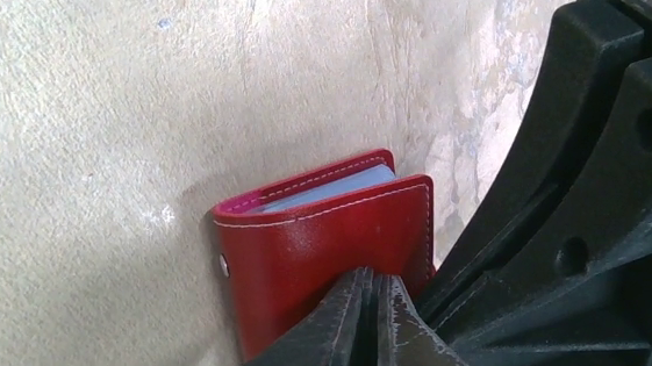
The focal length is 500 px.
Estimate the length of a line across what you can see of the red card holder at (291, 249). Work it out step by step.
True size ≈ 6.4 cm
Edges: (231, 281), (431, 214)
Apparent size = √((431 - 231)² + (281 - 214)²) = 211 px
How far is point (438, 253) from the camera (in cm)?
23.2
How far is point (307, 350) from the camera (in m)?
0.088
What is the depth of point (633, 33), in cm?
10.0
